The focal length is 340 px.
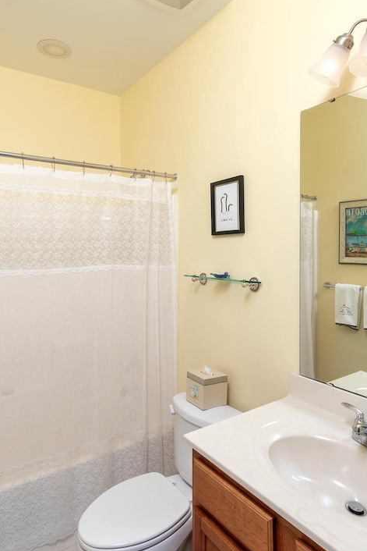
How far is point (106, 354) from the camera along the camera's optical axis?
5.92ft

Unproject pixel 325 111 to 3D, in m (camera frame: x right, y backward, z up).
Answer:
(0.50, -1.23, 0.58)

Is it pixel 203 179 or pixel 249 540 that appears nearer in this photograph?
pixel 249 540

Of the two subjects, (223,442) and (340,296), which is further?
(340,296)

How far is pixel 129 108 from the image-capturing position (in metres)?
2.45

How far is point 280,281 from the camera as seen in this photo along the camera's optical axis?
1413 millimetres

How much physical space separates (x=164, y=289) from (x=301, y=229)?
0.91 m

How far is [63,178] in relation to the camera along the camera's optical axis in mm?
1637

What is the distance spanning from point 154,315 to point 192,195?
0.70 meters

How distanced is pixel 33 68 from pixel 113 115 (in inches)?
23.9

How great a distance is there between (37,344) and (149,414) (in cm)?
75

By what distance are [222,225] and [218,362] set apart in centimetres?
68

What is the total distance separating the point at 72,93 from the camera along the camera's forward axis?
2368mm

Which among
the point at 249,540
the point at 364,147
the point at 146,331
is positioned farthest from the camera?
the point at 146,331

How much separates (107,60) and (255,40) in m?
1.00

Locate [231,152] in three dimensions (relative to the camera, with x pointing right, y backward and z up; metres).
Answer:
(0.22, -1.62, 0.58)

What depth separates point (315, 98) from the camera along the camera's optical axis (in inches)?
50.0

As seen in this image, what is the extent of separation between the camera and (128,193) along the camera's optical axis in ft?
6.03

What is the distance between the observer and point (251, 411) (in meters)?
1.22

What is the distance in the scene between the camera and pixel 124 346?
1867mm

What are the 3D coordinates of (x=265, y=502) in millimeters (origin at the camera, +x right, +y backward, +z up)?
(190, -815, -527)

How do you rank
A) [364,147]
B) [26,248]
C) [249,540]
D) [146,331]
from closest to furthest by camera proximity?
[249,540]
[364,147]
[26,248]
[146,331]

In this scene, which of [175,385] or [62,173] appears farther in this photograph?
[175,385]
